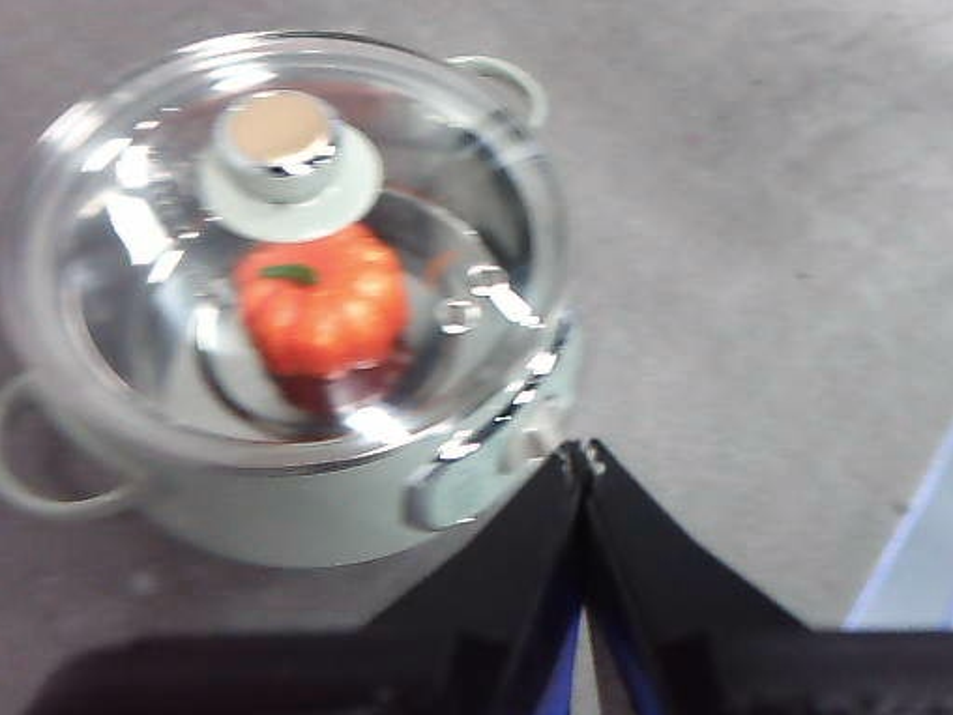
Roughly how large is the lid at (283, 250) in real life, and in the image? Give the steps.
Actual span: about 23.6 cm
Endpoints: (6, 238), (560, 262)
Span in pixels = sqrt((560 - 6)^2 + (262 - 238)^2) = 555 px
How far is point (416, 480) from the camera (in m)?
0.357
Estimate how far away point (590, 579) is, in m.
0.111
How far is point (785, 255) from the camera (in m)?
0.581
